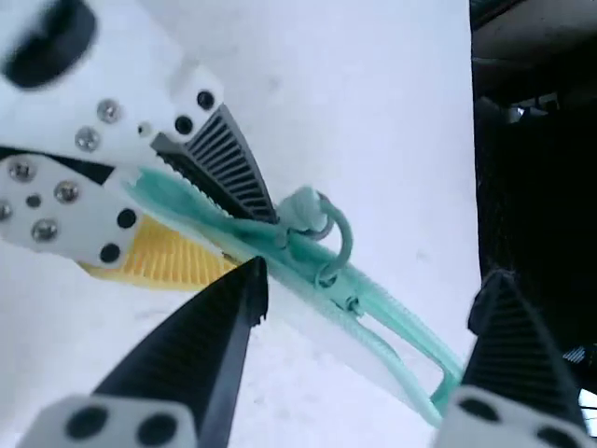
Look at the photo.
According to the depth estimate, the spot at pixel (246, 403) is 340 mm from the camera.
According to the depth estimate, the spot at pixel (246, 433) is 339 mm from the camera.
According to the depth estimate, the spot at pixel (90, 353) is 283 mm from the camera.
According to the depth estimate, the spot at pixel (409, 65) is 462 mm from the camera.
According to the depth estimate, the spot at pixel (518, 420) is 76 mm from the camera.
